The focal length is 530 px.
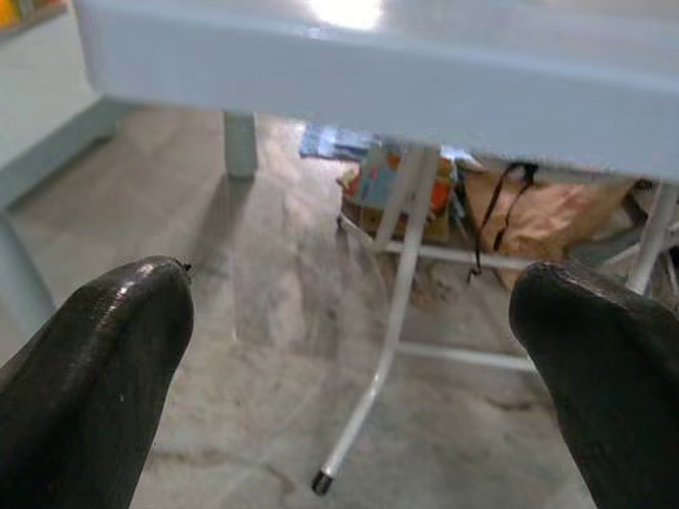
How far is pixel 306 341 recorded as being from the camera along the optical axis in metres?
1.002

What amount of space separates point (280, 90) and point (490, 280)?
1003 mm

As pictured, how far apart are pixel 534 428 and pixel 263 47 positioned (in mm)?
904

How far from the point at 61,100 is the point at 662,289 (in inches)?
47.65

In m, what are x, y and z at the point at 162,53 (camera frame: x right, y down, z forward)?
(-0.071, -0.081, 0.210)

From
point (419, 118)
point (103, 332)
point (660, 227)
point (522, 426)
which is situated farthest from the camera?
point (522, 426)

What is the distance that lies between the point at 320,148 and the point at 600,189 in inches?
27.25

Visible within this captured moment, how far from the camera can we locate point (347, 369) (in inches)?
38.21

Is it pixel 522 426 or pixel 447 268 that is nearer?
pixel 522 426

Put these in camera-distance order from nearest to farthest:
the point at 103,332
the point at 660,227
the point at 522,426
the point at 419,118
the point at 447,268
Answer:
the point at 103,332, the point at 419,118, the point at 660,227, the point at 522,426, the point at 447,268

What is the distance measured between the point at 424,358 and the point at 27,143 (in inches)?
28.93

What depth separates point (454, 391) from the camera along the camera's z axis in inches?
37.90

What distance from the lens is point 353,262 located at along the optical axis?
1.150 m

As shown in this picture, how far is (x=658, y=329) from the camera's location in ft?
0.241

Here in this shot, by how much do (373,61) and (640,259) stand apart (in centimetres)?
73.0

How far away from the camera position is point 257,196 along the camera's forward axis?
1260 millimetres

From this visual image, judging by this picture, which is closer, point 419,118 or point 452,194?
point 419,118

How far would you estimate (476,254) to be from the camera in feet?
3.331

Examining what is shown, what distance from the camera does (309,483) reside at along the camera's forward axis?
2.723 feet

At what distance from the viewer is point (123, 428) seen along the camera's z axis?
0.236 feet

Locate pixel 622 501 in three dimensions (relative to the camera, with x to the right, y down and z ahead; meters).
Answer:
(0.039, 0.034, 0.074)

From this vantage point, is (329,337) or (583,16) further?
(329,337)

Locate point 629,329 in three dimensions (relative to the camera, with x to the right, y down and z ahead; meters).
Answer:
(0.040, 0.010, 0.075)
